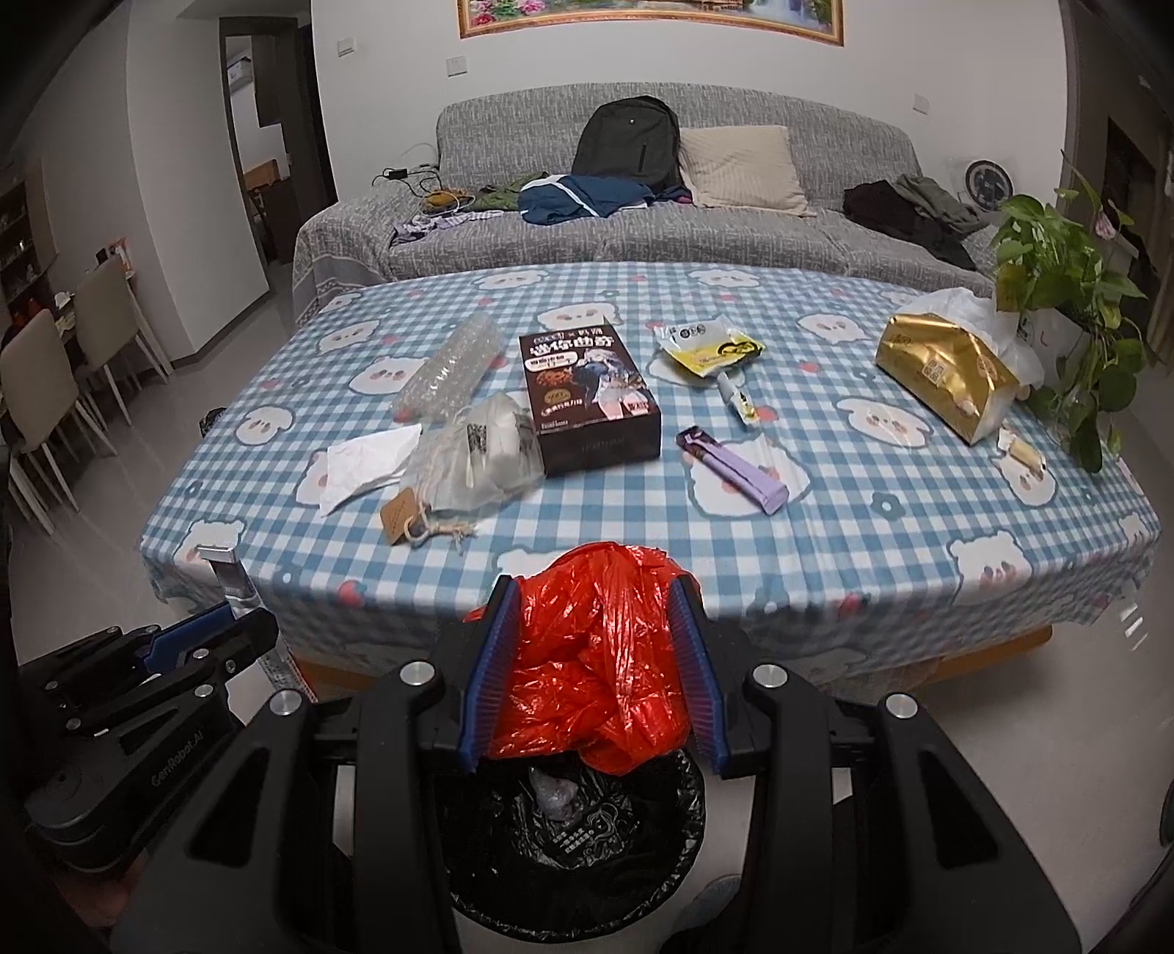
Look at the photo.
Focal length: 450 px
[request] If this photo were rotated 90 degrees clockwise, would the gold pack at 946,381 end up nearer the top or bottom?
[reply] bottom
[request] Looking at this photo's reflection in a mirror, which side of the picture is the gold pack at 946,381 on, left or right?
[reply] left
